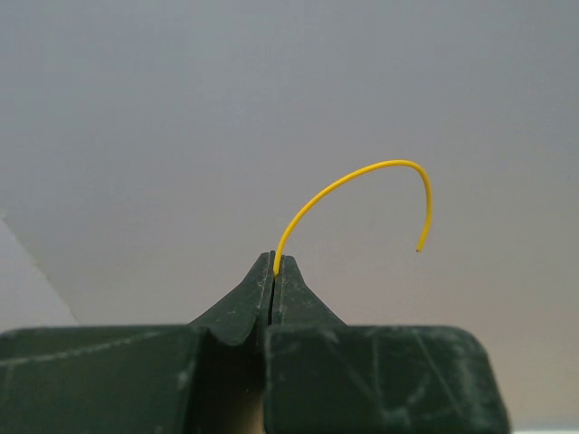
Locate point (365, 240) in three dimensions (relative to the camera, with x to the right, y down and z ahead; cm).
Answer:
(6.7, 1.6, 32.6)

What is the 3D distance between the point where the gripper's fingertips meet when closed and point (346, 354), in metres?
0.118

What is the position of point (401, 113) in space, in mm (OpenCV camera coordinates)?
(81, -81, 262)

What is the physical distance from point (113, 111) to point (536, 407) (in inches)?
22.88

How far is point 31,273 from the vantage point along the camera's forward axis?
0.353 meters

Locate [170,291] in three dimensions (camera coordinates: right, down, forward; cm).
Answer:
(-12.9, 7.3, 37.3)

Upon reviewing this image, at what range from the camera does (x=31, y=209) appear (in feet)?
1.062

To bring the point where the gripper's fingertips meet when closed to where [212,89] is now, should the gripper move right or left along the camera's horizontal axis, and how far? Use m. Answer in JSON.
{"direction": "left", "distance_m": 0.053}

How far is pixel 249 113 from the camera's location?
0.879ft

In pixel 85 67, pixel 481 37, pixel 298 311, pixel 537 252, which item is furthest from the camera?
pixel 537 252

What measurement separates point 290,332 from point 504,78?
0.282 meters

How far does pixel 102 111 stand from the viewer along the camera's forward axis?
0.894ft

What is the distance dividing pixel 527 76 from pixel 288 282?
247 mm

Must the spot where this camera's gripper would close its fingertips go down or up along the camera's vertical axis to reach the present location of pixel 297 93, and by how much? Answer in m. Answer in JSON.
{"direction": "up", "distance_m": 0.110}

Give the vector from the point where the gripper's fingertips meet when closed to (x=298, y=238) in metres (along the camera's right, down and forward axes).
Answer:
(0.012, -0.001, 0.179)

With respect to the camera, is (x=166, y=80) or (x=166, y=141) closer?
(x=166, y=80)

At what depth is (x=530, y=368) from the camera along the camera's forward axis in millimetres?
409

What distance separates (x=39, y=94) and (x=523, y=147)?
0.375 m

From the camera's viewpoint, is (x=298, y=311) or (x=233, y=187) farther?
(x=233, y=187)

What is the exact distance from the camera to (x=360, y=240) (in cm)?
32.6

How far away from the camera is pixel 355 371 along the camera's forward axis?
0.031 m

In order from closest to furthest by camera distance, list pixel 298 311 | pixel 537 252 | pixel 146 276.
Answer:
pixel 298 311, pixel 537 252, pixel 146 276

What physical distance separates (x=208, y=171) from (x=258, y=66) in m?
0.094

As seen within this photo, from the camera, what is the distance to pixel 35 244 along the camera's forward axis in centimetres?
34.6

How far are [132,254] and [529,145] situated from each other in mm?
362

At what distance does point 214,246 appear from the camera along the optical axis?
33.9cm
